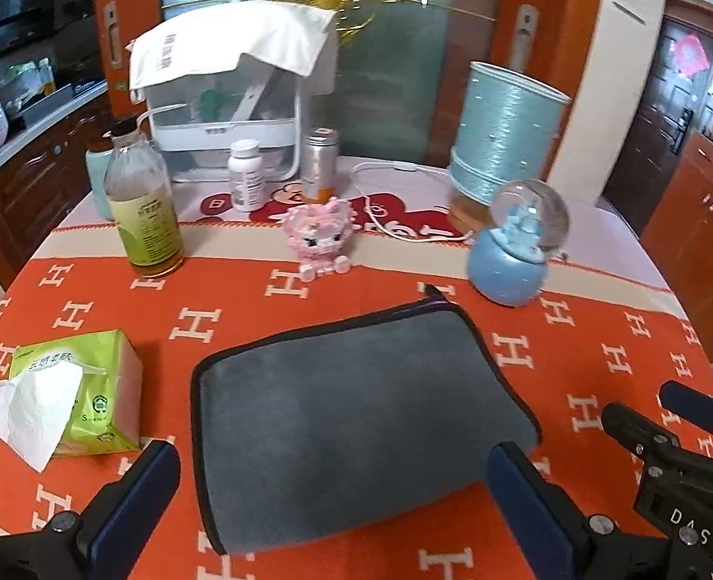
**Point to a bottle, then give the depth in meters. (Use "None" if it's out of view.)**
x=144, y=205, 0.331 m

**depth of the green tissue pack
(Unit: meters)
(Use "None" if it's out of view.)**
0.216 m

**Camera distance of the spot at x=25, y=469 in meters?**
0.209 m

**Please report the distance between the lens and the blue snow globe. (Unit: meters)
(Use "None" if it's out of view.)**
0.385 m

